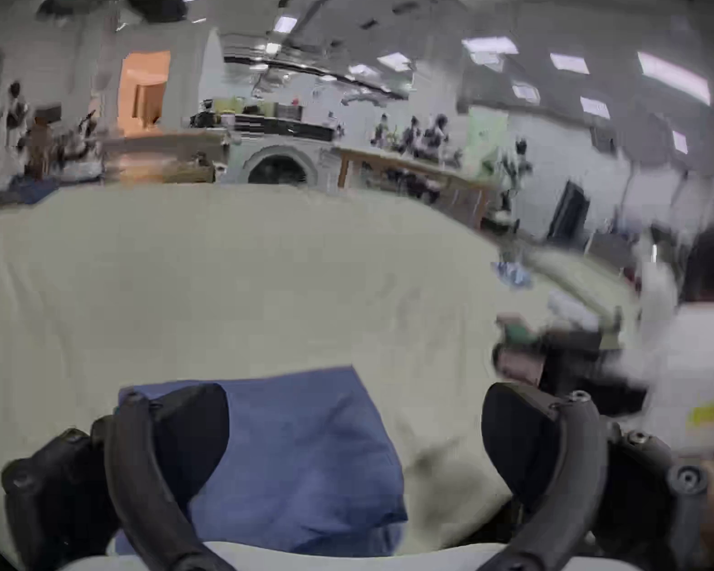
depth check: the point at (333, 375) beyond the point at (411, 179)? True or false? False.
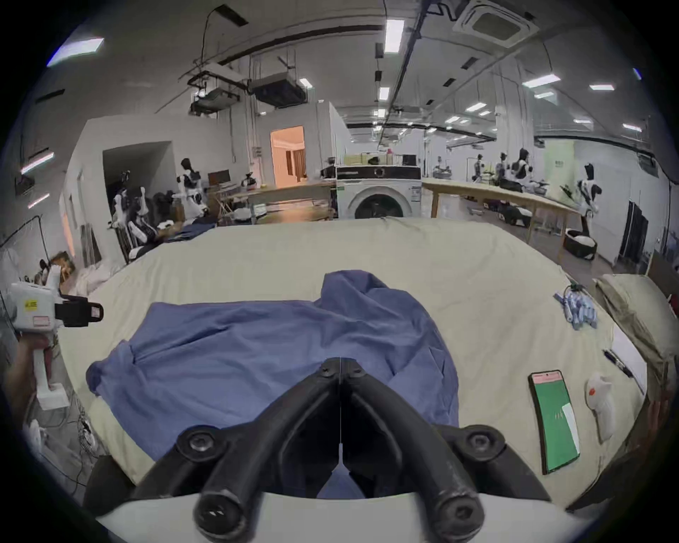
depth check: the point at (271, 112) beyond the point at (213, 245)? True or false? True.
